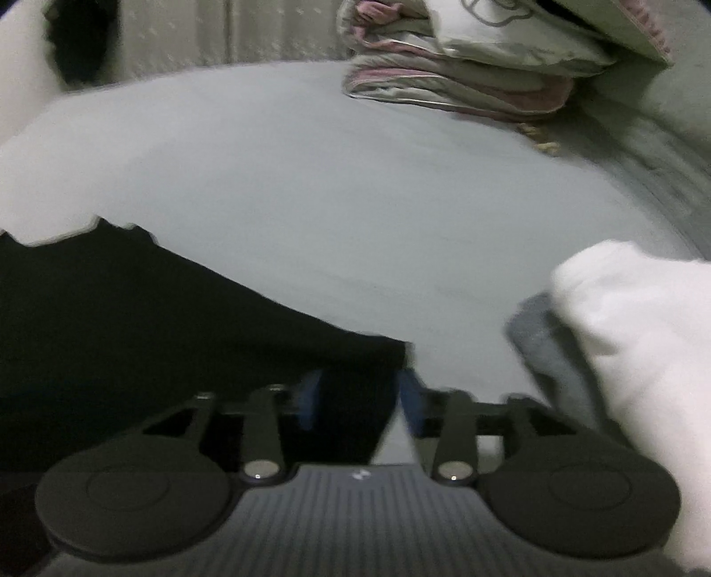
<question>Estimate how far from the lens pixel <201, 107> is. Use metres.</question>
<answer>0.48</answer>
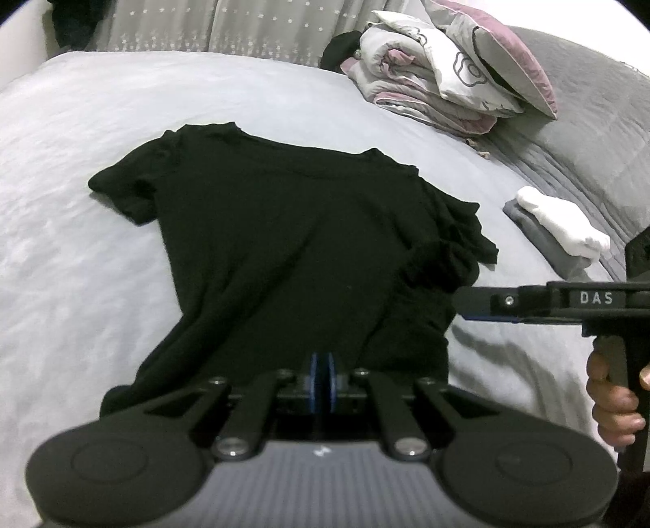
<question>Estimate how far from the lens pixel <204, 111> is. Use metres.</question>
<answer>0.42</answer>
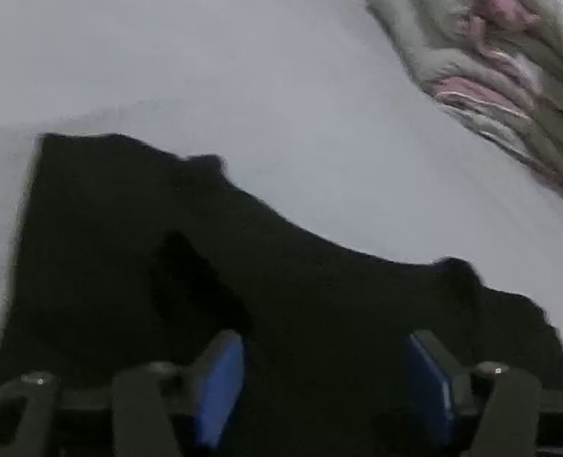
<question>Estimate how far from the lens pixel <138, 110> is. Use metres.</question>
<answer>0.28</answer>
